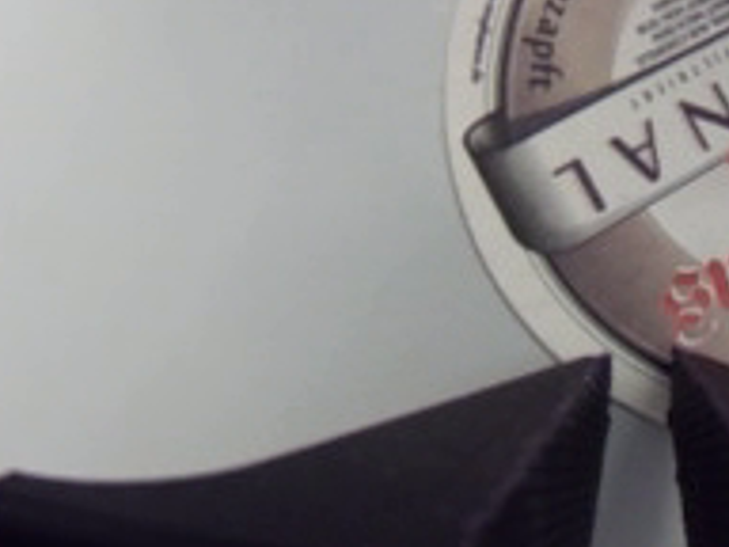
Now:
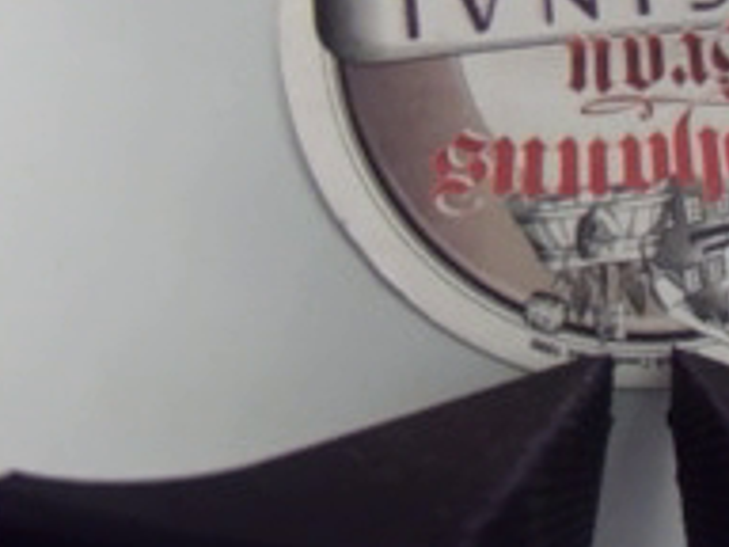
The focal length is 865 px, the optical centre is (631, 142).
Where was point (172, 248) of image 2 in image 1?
hidden
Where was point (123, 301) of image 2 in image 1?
hidden
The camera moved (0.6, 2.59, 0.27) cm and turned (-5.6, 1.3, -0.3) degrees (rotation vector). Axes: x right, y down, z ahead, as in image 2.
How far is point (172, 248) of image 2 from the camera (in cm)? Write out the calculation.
In image 1: hidden, so can't triangulate
Depth by eye ≈ 10.3 cm
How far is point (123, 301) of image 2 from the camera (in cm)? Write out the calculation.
In image 1: hidden, so can't triangulate
Depth by eye ≈ 10.1 cm
